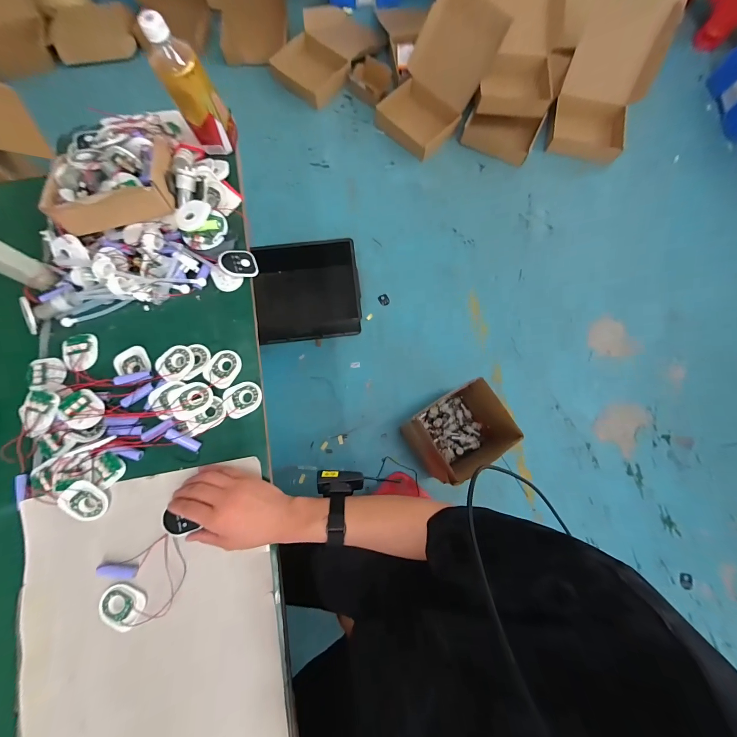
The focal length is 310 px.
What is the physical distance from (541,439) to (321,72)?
223.7 cm

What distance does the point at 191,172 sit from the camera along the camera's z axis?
51.5 cm

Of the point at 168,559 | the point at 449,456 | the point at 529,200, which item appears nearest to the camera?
the point at 168,559

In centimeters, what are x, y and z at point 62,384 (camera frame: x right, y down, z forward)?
(-48.5, 2.5, 49.8)

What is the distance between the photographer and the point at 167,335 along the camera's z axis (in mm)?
525

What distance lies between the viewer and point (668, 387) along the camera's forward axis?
1.300 m

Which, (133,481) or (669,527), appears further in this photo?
(669,527)

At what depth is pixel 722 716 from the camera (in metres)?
0.149

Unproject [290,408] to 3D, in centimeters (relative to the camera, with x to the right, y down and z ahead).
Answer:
(-31.9, 16.4, 127.7)

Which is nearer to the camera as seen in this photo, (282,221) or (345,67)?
(282,221)

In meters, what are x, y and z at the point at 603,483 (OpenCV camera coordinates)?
(0.916, 0.450, 1.222)

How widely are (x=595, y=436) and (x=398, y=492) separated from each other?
2.792 ft

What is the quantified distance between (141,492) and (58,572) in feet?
0.466

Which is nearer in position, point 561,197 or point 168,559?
point 168,559

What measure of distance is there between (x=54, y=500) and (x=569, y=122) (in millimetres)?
2433

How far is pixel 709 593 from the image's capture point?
116.8 cm

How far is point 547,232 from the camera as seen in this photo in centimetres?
152.3

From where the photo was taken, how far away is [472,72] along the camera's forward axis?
1.533 metres

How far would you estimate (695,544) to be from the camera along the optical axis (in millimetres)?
1203

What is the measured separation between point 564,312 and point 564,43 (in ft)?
4.837

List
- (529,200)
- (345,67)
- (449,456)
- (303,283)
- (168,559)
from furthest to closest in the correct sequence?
(345,67) → (529,200) → (303,283) → (449,456) → (168,559)

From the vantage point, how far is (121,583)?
17.31 inches

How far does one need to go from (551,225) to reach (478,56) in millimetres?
865
